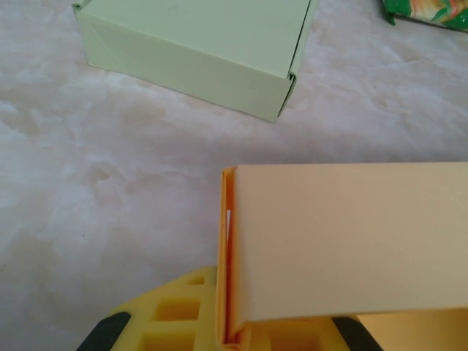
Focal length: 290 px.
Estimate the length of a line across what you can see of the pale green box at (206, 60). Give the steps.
Real size ≈ 15.3 cm
Edges: (88, 60), (300, 60)
Size in pixels = 300 − 88 = 212 px
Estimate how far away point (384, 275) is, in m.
0.05
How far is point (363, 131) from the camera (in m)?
0.22
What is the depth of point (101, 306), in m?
0.14
